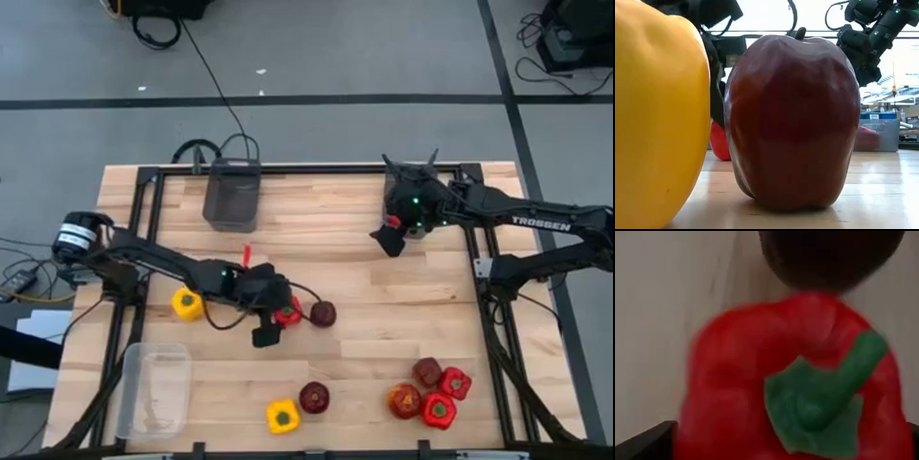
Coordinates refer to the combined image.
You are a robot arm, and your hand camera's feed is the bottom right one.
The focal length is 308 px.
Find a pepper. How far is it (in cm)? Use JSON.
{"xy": [791, 416], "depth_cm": 7.9}
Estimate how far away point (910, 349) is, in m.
0.16
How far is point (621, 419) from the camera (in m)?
0.15
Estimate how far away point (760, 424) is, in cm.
7.9
